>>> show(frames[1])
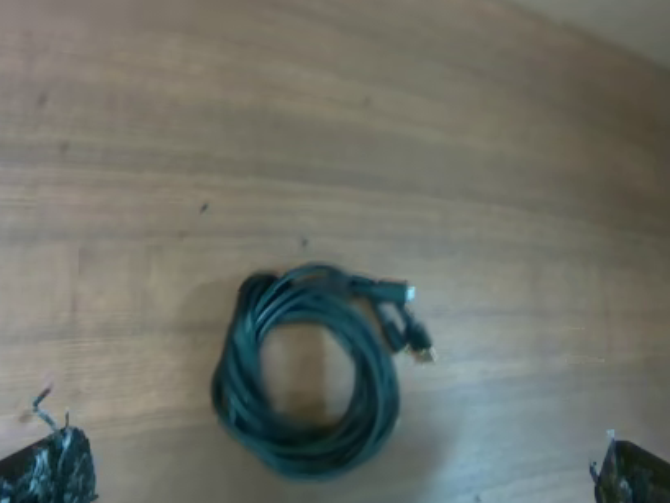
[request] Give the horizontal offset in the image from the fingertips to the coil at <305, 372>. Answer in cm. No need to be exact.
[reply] About 3 centimeters left.
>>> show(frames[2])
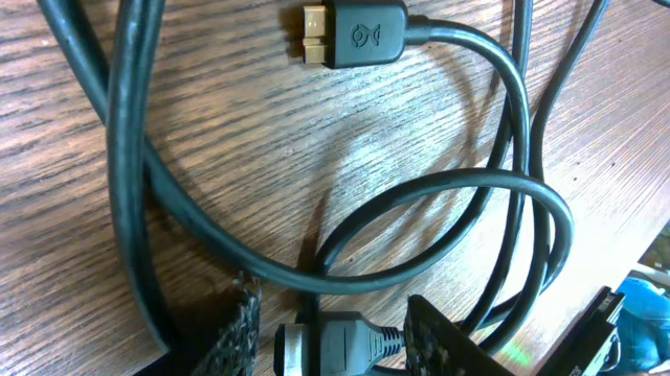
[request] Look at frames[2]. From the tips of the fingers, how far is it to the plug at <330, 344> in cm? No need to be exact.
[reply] approx 1 centimeter
